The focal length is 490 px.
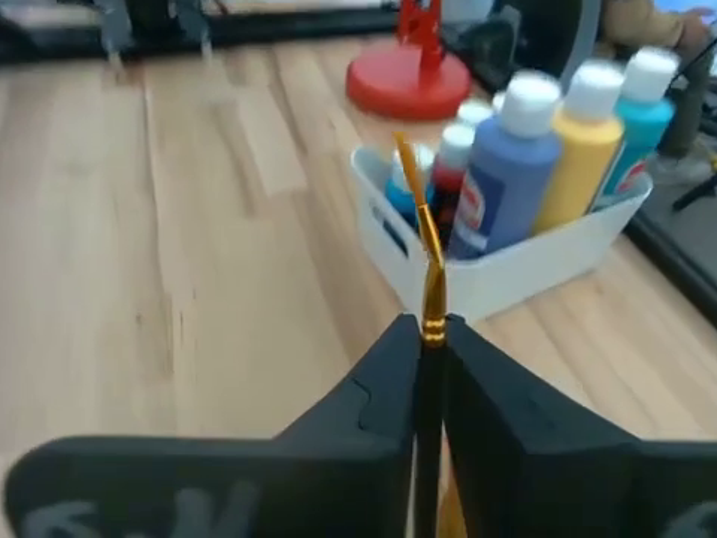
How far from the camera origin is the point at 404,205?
0.325 meters

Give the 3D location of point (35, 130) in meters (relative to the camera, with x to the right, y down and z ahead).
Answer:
(-0.321, -0.138, 0.499)

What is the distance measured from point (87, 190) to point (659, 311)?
49.1 cm

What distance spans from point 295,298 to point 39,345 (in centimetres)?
17.0

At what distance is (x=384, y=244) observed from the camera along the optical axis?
0.346m

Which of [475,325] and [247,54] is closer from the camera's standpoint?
[475,325]

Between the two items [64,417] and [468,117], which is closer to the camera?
[64,417]

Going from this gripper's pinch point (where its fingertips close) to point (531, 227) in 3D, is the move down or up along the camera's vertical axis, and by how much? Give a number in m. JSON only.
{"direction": "up", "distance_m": 0.045}

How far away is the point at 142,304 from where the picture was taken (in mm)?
357

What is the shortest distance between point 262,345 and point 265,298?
0.042 metres

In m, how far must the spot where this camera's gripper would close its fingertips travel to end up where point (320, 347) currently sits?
0.234

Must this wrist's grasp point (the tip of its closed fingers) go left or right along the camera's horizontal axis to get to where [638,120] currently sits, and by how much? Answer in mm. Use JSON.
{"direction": "right", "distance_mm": 157}

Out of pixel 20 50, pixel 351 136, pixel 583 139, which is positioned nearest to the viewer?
pixel 583 139

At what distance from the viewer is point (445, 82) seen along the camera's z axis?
548mm

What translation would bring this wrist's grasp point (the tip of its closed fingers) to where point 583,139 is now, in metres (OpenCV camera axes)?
(0.112, -0.093, 0.162)

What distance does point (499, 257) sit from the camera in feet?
0.958

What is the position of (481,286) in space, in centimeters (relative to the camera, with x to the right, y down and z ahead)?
(8.1, 1.1, 31.2)

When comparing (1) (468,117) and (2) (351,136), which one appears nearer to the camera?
(1) (468,117)

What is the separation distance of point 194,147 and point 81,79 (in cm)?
20.0

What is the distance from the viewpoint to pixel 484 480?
7.3cm

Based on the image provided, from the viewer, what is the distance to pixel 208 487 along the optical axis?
35mm

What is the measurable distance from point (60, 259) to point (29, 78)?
1.031ft

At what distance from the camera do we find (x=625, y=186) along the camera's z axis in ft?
1.065

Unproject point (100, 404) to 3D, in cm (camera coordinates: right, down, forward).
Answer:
(-15.7, 8.3, 30.4)

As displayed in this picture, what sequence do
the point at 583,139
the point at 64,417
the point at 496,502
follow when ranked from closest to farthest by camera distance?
1. the point at 496,502
2. the point at 583,139
3. the point at 64,417

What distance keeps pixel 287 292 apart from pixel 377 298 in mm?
67

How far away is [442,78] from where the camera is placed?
0.554 metres
